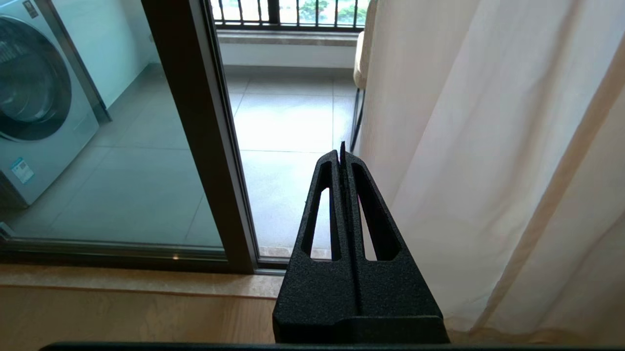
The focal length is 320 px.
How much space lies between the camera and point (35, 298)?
1136 millimetres

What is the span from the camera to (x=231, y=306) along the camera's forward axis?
1.12 metres

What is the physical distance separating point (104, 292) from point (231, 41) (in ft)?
5.90

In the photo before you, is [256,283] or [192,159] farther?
[256,283]

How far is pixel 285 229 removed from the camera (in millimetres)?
1376

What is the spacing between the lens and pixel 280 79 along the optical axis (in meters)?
2.25

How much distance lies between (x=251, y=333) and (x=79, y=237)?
74.7 centimetres

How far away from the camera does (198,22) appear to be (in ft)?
1.90

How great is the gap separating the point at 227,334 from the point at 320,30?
80.50 inches

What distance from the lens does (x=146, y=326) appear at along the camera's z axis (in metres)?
1.07

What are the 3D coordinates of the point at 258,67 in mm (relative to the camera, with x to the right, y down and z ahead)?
(-400, -861, 2375)

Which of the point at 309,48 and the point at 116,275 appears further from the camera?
the point at 309,48

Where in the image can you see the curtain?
(489, 146)

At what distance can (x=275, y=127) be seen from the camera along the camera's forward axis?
1.87 metres

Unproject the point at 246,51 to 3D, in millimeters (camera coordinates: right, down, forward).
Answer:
(-471, -950, 2310)

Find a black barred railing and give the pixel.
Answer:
(293, 11)

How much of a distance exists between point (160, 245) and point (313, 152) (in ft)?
2.86

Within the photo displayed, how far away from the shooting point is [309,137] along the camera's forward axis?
1804 millimetres
